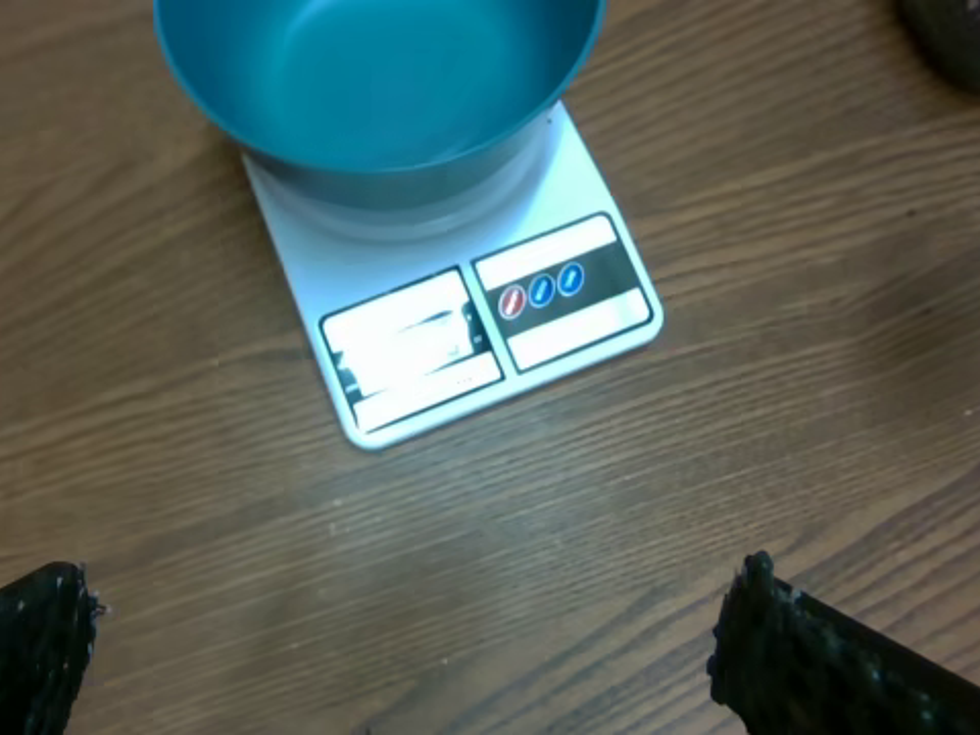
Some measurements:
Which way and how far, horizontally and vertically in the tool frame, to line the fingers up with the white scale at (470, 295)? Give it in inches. 1.0 inches right / 1.1 inches down
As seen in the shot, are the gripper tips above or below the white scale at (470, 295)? below
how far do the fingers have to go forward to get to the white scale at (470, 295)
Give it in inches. 8.3 inches
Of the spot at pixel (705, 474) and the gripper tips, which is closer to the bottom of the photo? the gripper tips
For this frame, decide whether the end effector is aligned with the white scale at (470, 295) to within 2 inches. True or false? true
